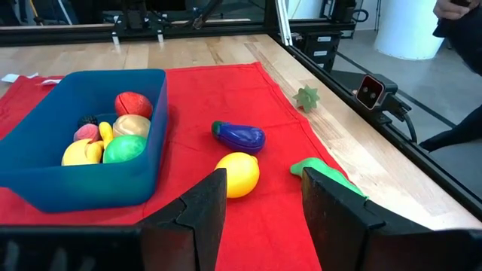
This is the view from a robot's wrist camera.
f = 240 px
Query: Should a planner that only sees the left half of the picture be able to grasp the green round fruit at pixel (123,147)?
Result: yes
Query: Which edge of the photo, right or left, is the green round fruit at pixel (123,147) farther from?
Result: right
